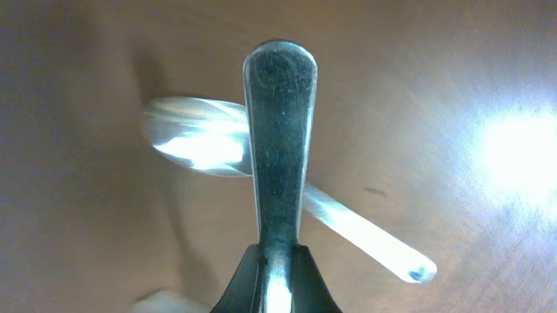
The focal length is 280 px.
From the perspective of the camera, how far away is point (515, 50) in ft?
0.49

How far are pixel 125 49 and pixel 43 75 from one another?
0.183 ft

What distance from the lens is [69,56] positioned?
16.7cm

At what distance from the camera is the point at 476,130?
15.9cm

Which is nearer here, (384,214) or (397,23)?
(397,23)

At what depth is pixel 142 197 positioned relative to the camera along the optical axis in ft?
0.60

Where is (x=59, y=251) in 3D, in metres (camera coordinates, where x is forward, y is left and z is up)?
(0.196, 0.152, -0.068)

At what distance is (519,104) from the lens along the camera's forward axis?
15.4cm

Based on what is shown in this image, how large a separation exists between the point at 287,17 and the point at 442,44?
0.278 ft

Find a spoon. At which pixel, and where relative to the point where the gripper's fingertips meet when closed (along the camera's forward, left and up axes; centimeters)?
(195, 143), offset (7.6, 4.8, 4.2)

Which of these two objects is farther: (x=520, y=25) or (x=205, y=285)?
(x=205, y=285)

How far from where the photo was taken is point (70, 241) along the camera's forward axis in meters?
0.19

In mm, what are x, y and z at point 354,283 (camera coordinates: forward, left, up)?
(185, -52, -84)

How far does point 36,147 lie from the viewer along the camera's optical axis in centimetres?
18.1

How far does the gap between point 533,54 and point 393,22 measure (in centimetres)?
7.5

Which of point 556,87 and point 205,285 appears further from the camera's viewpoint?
point 205,285

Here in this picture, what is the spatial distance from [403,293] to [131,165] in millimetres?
194

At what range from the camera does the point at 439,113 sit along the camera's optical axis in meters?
0.16
